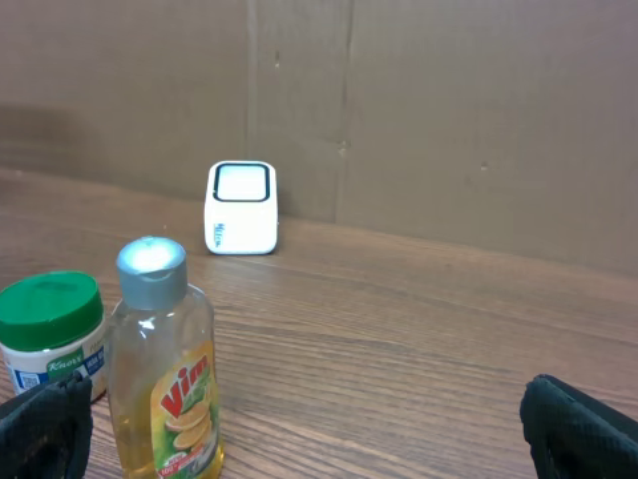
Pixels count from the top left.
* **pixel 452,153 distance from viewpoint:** 22.5 in
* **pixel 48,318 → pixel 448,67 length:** 19.6 in
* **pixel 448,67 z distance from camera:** 21.0 in
